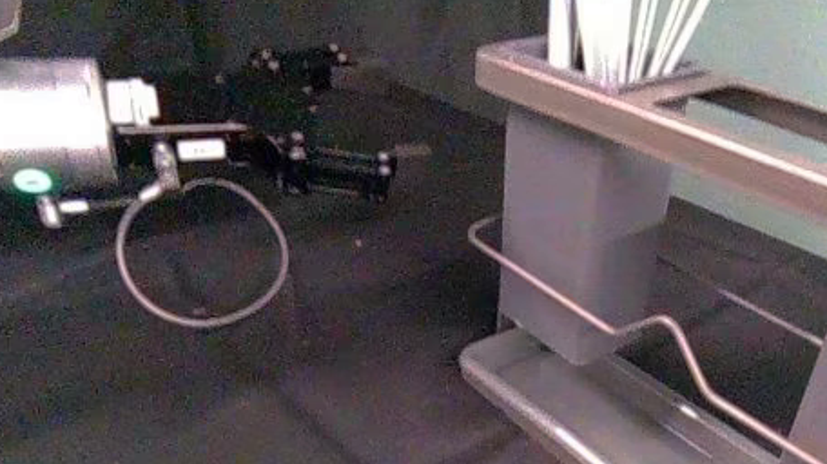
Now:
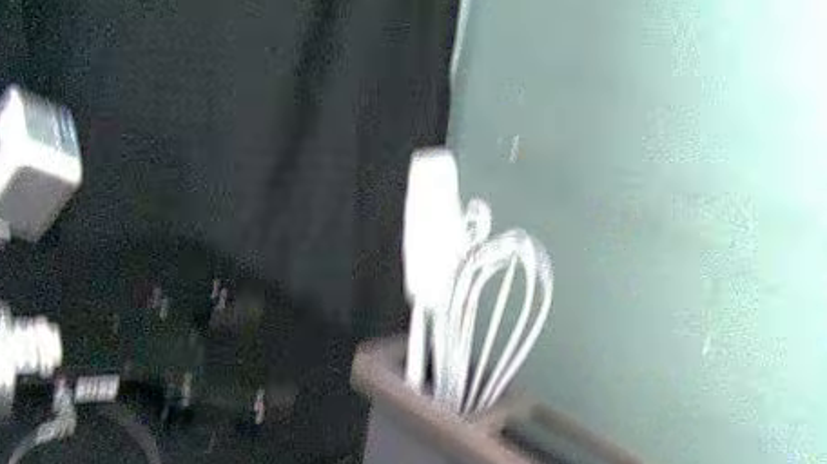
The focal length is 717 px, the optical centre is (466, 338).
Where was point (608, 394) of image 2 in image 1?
out of view
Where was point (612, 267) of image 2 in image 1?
out of view
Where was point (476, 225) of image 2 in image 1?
out of view
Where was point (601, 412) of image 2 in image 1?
out of view
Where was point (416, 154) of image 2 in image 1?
out of view
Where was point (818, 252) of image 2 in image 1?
out of view
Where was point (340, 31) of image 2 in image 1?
out of view
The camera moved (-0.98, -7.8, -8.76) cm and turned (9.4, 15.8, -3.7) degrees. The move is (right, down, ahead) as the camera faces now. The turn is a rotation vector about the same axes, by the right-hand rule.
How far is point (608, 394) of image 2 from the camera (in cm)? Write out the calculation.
Same point in image 1: out of view, so can't triangulate
Estimated depth ≈ 92.3 cm
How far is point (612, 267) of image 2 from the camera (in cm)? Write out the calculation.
Same point in image 1: out of view, so can't triangulate
Estimated depth ≈ 87.8 cm
